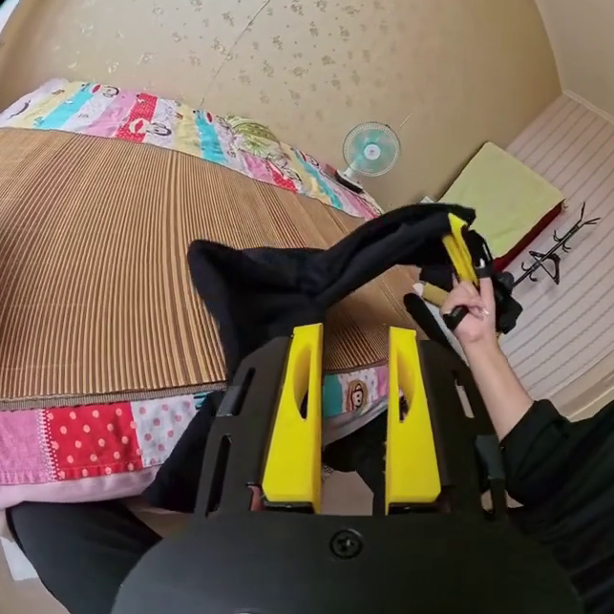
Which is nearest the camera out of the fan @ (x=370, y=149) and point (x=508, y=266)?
The fan @ (x=370, y=149)
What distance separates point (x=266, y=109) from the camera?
Approx. 127.5 centimeters
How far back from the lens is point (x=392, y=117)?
Approx. 151.1 centimeters
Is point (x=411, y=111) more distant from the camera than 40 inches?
Yes
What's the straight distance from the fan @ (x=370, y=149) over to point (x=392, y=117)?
Approx. 42.0 centimeters
